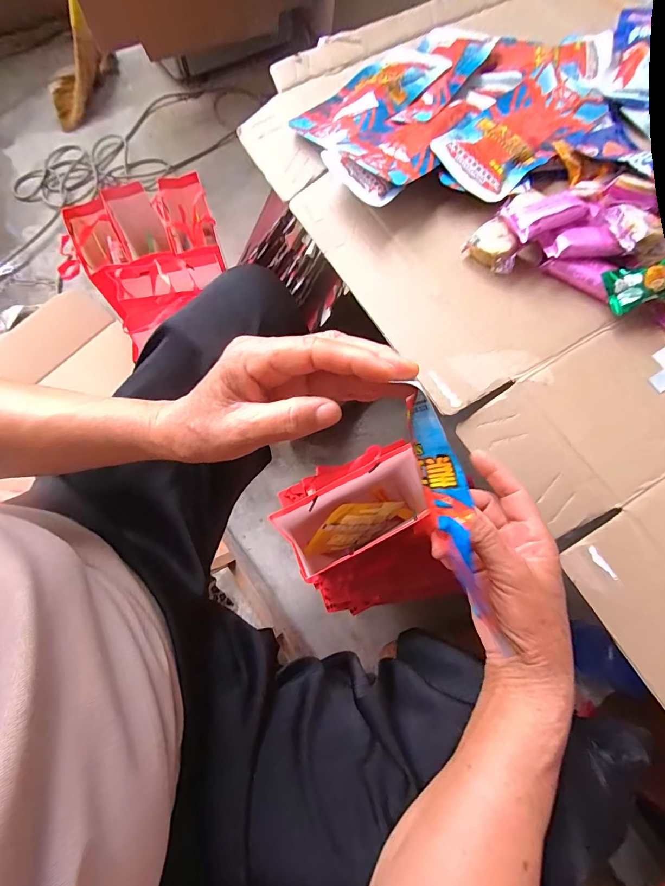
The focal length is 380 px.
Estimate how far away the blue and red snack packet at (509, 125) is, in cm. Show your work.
Endpoints: (475, 197), (601, 98)
Physical span ≈ 18.0 cm
Apparent span = √((601 - 475)² + (197 - 98)²) = 160 px
Distance from the camera = focal length × physical span / apparent span = 380 × 18.0 / 160 = 42.8 cm
